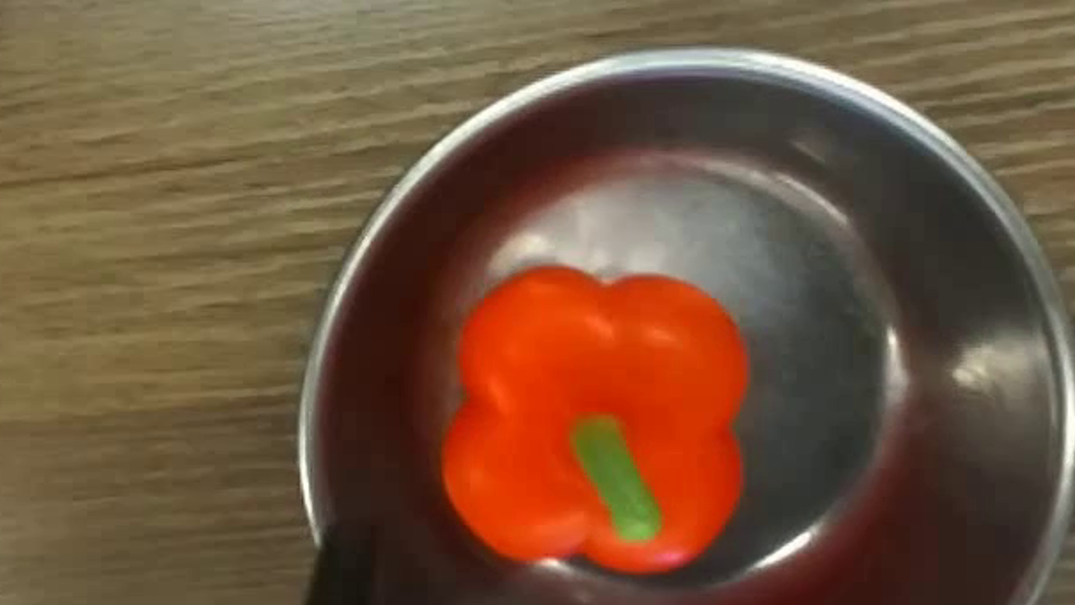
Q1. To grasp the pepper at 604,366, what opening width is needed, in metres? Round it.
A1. 0.05 m.

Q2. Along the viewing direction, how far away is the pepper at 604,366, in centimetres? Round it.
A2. 22 cm.

